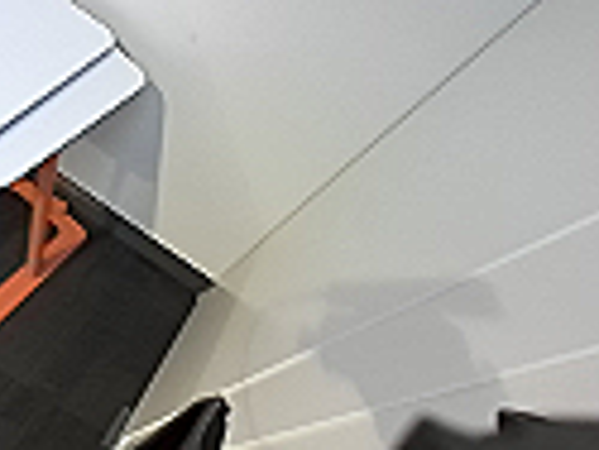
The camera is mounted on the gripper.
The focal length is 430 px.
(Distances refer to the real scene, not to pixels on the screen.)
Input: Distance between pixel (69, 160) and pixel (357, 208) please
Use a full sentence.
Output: The direct distance between pixel (69, 160) and pixel (357, 208) works out to 876 millimeters.
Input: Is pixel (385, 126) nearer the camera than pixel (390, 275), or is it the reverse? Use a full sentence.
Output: Checking pixel (385, 126) against pixel (390, 275), the one with less depth is pixel (390, 275).
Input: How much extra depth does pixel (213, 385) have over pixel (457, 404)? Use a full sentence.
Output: The offset in depth of pixel (213, 385) relative to pixel (457, 404) is 407 millimeters.
